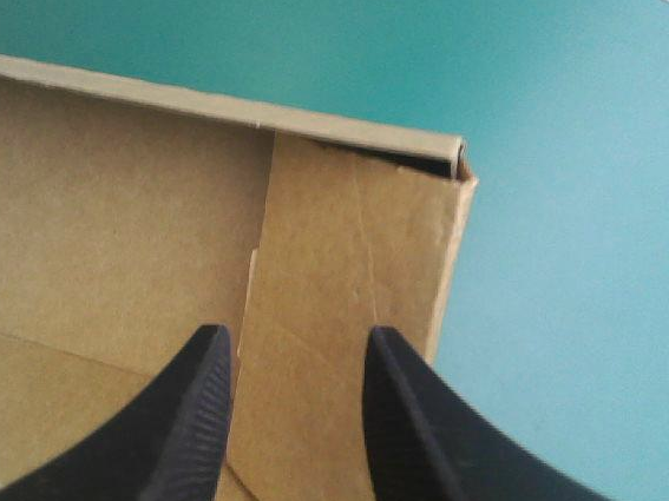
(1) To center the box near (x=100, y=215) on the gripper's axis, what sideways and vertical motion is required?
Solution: left by 0.115 m; down by 0.051 m
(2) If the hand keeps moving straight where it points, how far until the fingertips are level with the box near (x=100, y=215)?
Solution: 0.222 m
